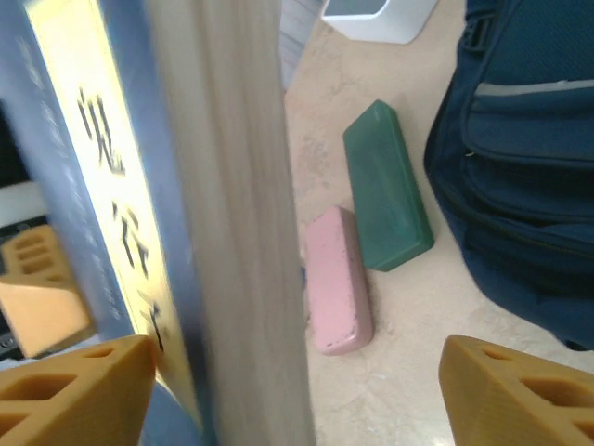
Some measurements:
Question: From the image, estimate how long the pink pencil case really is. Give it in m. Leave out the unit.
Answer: 0.163

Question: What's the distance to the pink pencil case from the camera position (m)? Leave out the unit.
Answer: 0.386

